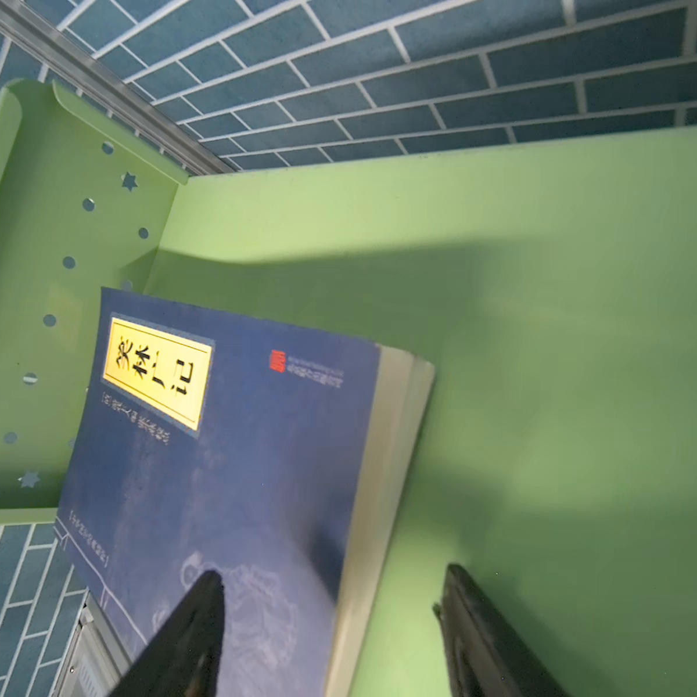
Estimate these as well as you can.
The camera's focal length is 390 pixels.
Q1. To open up the sideways distance to the yellow label seen at (x=155, y=364), should the arm shift left or right as seen by the wrist camera?
A1. Right

Q2. Suppose the yellow label seen at (x=155, y=364) and a cup placed at the exact middle of the image trade positions. Which way does the cup travel, left or right?
A2. Left

